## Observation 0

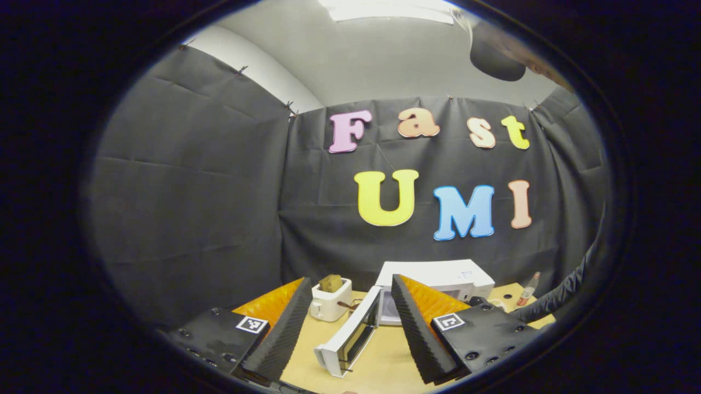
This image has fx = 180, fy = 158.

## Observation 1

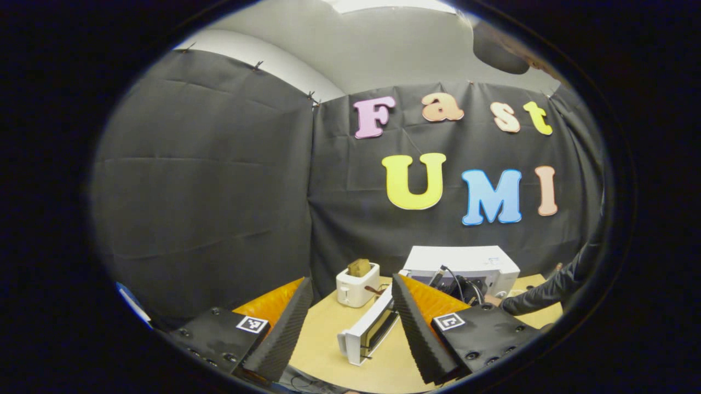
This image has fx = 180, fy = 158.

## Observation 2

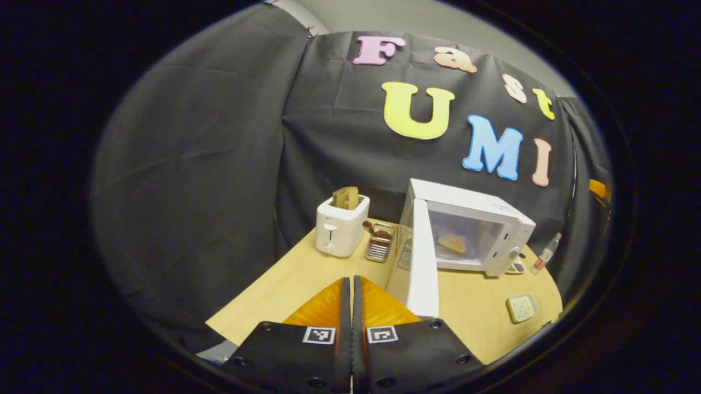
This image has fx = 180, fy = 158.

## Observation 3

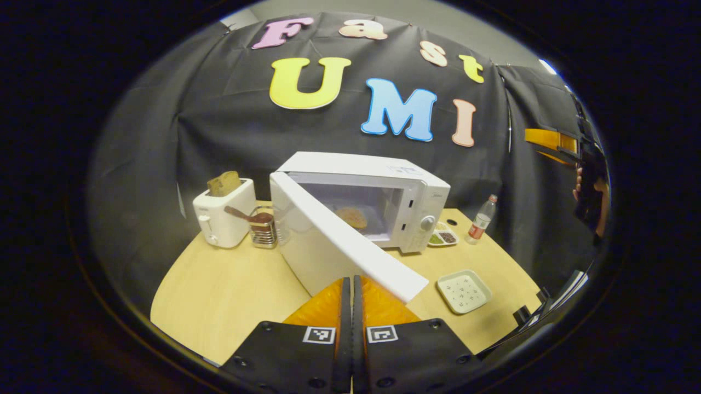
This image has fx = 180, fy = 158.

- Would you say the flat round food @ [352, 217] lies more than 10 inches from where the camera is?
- yes
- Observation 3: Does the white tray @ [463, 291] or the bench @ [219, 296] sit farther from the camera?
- the white tray
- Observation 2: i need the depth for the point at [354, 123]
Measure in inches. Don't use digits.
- twenty-eight inches
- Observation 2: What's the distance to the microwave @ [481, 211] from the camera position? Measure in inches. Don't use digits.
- fifteen inches
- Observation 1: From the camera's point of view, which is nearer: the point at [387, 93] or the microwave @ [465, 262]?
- the microwave @ [465, 262]
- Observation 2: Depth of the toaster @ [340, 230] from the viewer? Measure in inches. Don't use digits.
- nineteen inches
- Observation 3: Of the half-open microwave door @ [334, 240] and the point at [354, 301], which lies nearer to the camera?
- the point at [354, 301]
